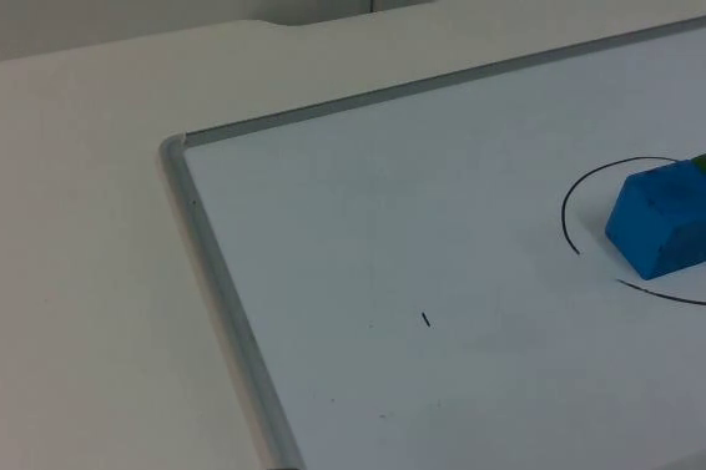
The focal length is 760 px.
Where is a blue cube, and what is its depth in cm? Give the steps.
Location: (657, 221)
Endpoints: (656, 168), (656, 276)
Span in the image = 276 - 168 = 108 px
Actual span ~ 6.9 cm
Depth = focal length * actual span / span in the image = 760 * 6.9 / 108 = 48.6 cm
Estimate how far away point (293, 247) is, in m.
0.53
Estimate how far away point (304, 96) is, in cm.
64.6
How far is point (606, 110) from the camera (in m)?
0.62
